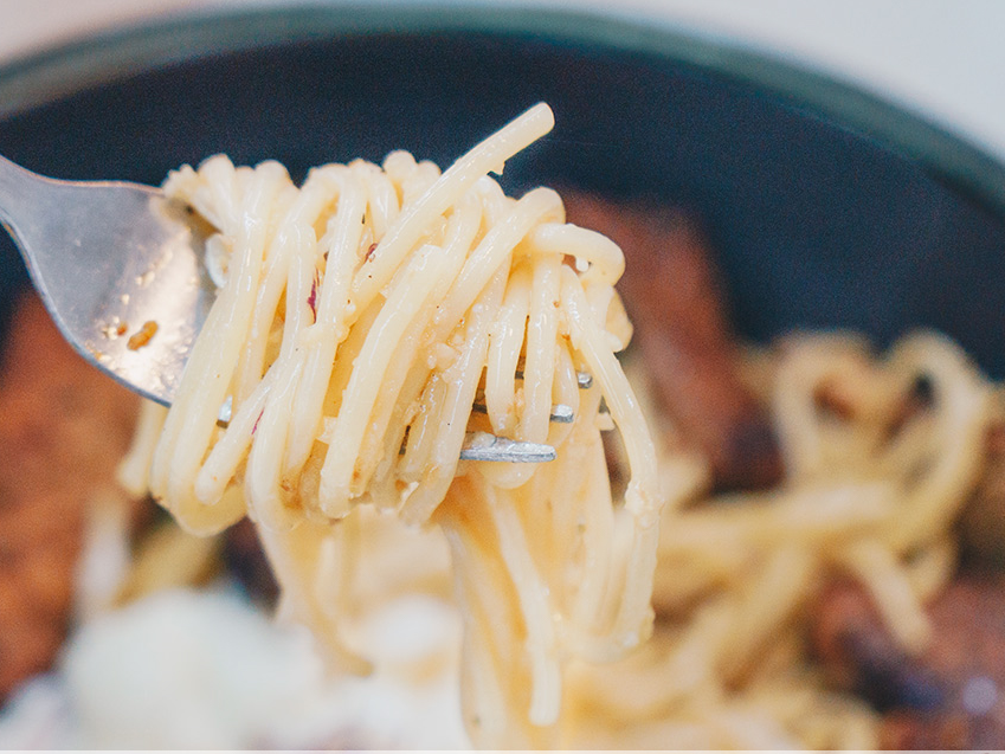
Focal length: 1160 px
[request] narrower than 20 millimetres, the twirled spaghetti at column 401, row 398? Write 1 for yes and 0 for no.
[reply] 0
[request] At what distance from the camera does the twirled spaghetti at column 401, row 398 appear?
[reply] 11.3 centimetres
